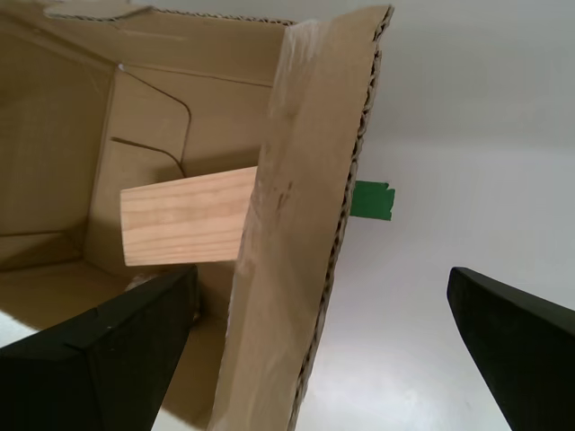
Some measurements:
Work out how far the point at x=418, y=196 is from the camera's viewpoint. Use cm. 24.0 cm
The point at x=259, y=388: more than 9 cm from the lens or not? yes
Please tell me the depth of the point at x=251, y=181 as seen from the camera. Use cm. 23.0 cm
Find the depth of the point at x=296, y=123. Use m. 0.121 m
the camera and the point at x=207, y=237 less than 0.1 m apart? no
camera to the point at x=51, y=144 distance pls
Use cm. 29.0 cm
